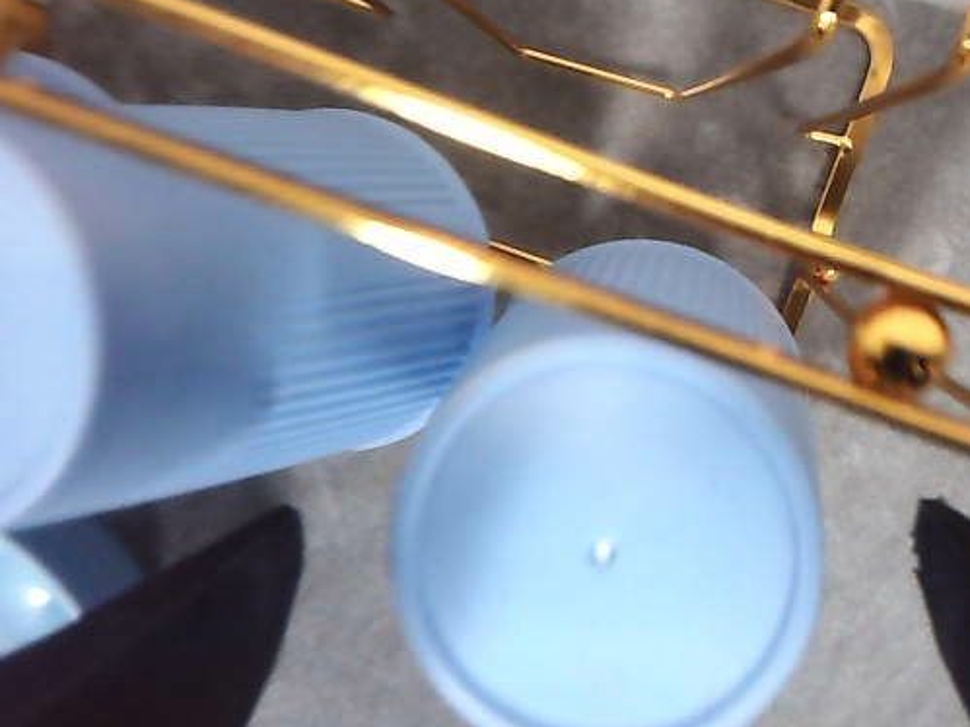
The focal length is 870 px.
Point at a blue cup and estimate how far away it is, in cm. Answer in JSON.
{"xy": [605, 547], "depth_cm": 10.9}
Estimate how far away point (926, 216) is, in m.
0.236
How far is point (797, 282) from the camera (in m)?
0.239
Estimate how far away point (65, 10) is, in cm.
24.1
